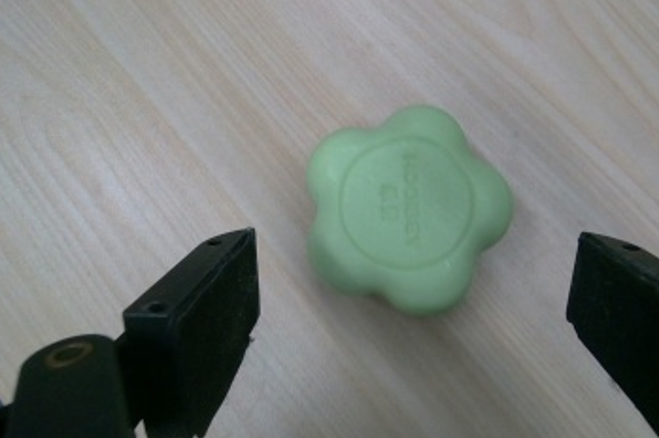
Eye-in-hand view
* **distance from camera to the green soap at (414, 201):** 12.0 cm.
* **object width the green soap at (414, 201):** 5.8 cm.
